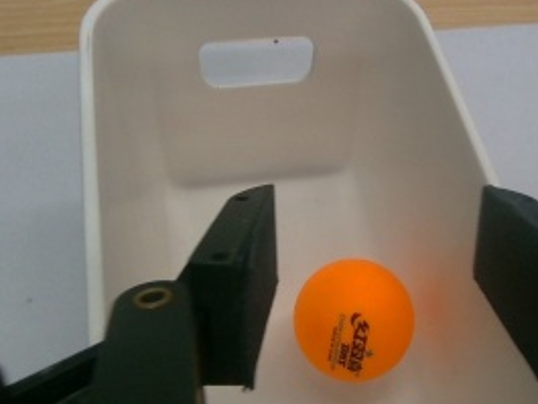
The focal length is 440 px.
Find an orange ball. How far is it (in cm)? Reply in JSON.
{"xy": [352, 307], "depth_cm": 14.2}
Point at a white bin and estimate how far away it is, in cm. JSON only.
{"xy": [350, 130], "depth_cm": 19.7}
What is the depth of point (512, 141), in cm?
25.4
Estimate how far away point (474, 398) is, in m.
0.14
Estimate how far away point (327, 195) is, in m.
0.22
